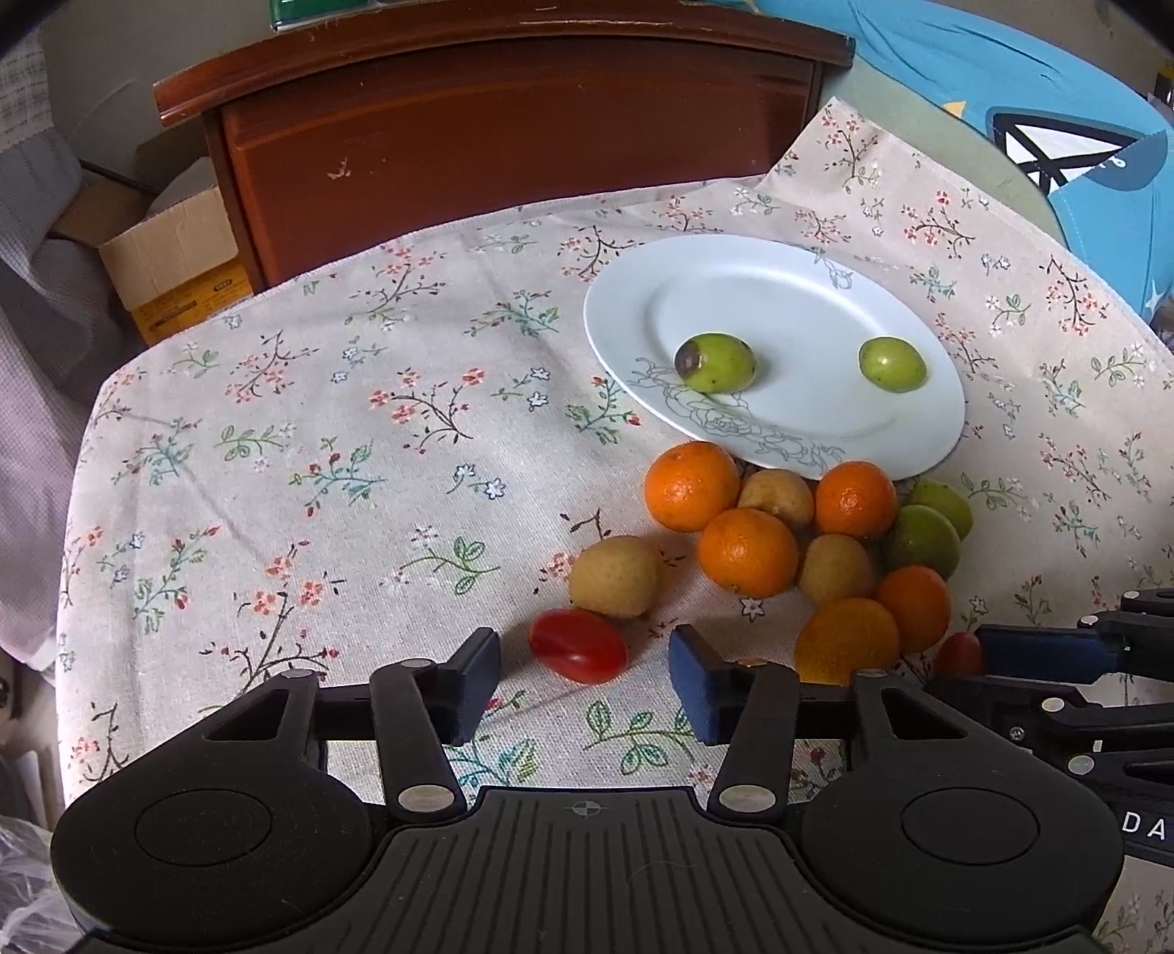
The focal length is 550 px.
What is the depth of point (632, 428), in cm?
23.1
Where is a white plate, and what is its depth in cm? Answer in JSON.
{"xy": [807, 293], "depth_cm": 30.0}
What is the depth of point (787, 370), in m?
0.253
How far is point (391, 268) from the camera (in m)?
0.301
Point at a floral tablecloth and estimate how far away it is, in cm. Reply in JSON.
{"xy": [330, 439], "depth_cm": 22.4}
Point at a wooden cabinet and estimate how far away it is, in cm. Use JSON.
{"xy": [513, 147], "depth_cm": 29.8}
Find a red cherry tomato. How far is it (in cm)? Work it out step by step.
Position in the image: (579, 646)
Edges: (530, 647), (628, 647)
Size in the image = 628 − 530 = 98 px
Actual size ≈ 2.9 cm
Distance from the camera = focal length × actual size / size in the image = 550 × 2.9 / 98 = 16.3 cm
